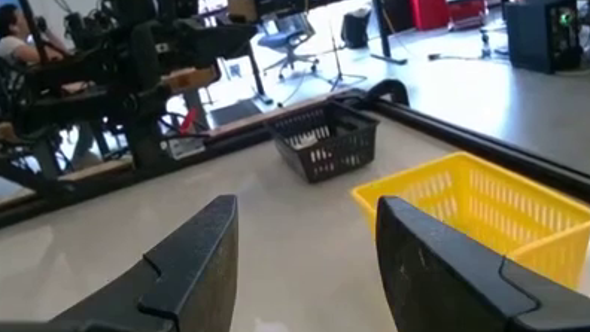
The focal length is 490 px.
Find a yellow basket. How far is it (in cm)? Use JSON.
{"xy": [529, 224], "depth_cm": 36.3}
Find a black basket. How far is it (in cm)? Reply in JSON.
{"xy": [327, 124], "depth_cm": 76.6}
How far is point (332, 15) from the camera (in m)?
3.83
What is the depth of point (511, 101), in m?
2.83
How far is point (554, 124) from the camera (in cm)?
241.7
